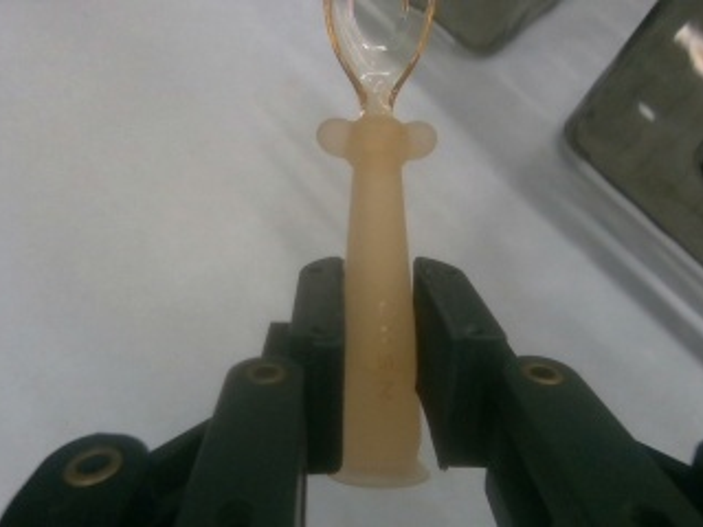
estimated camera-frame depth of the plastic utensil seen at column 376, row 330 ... 0.083 meters
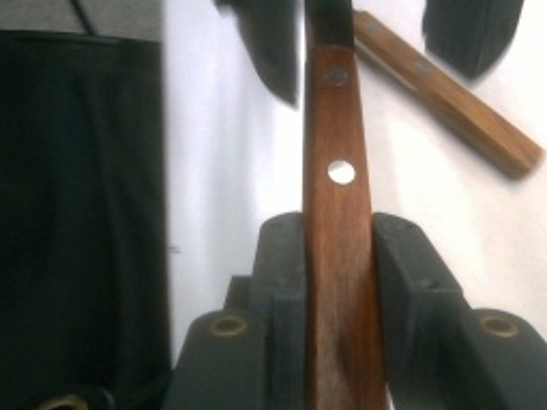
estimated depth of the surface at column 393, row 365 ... 0.076 meters
